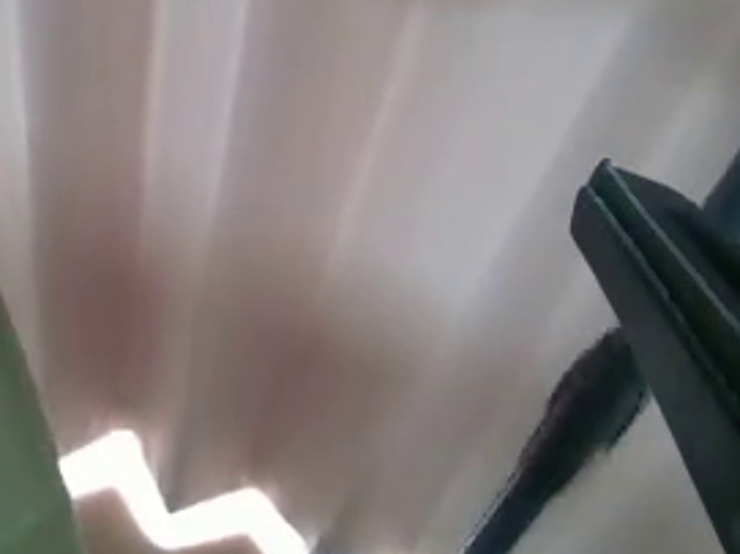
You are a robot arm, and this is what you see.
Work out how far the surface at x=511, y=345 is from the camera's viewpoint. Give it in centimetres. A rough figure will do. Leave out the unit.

84

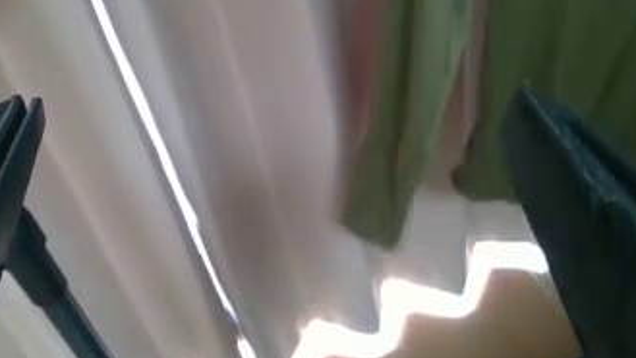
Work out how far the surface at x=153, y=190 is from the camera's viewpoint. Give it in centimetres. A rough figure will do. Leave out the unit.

66

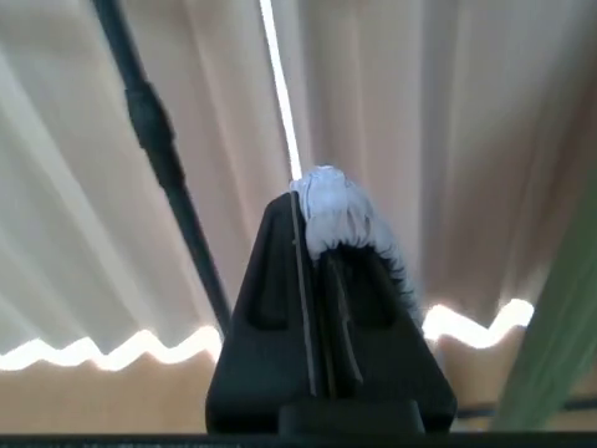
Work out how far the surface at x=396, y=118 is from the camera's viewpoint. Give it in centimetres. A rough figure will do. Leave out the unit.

58

